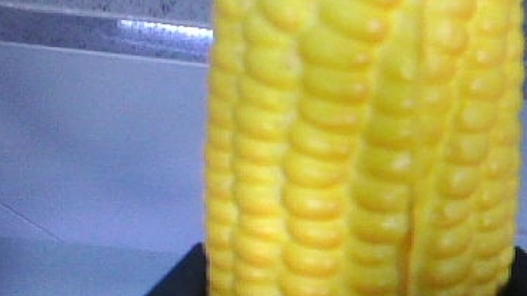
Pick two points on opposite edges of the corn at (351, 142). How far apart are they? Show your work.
Physical span ≈ 4.1 cm
Edge pixels: (207, 142), (517, 142)
Span in pixels = 517 − 207 = 310 px
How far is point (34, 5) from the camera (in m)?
0.34
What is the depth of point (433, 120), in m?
0.09
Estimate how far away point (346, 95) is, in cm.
8.4
